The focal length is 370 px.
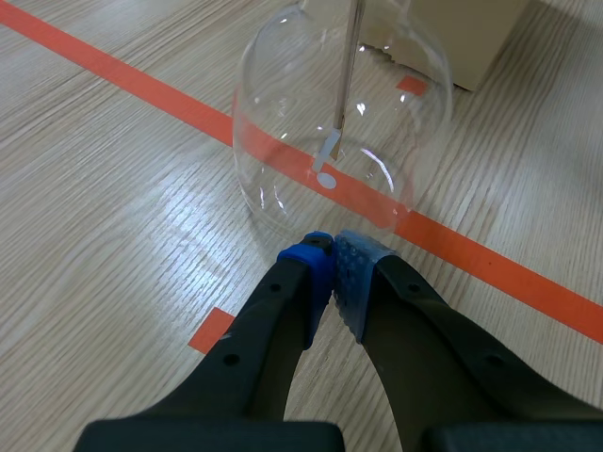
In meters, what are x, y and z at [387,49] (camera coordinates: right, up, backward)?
(0.061, 0.136, -0.272)

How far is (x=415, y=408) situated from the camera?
82 mm

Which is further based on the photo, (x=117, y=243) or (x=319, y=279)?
(x=117, y=243)

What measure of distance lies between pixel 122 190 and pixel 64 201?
0.028 m

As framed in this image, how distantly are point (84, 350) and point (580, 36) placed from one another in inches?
16.44

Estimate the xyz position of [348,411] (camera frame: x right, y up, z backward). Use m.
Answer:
(0.017, -0.072, -0.147)

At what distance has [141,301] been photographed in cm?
16.6

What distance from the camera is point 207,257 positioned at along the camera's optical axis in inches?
7.04

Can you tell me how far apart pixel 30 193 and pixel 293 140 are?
0.469 ft

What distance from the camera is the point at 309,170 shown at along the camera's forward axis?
8.21 inches

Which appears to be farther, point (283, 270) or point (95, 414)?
point (95, 414)

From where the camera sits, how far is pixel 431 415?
0.075 meters

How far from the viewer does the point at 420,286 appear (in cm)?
9.0

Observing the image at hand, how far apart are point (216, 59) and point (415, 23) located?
13.8cm

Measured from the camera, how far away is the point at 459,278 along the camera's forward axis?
182mm

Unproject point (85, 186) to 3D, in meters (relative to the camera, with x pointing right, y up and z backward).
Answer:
(-0.116, 0.025, -0.195)

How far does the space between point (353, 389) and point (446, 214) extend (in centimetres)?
10.7

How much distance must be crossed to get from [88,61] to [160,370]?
8.45 inches

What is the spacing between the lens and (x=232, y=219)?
191 millimetres

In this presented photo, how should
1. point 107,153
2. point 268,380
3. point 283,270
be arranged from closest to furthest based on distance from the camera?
point 268,380 < point 283,270 < point 107,153

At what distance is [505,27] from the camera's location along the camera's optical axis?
0.218 m

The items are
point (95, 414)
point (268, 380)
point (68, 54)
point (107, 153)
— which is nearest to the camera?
point (268, 380)
